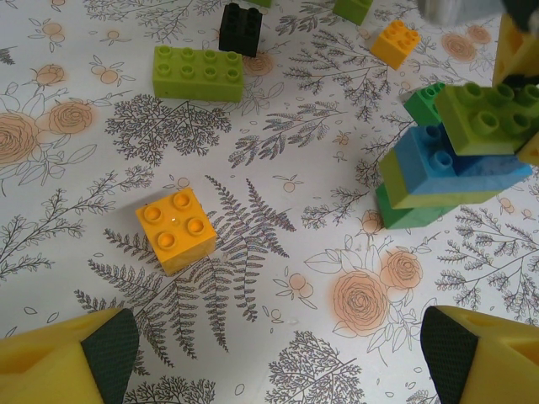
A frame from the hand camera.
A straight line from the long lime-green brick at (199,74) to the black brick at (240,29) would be 6.1 cm long.
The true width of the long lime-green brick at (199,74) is 3.6 cm.
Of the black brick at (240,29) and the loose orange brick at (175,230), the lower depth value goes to the loose orange brick.
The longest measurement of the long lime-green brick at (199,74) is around 6.3 cm.
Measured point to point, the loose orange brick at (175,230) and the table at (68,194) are 8.6 cm apart.
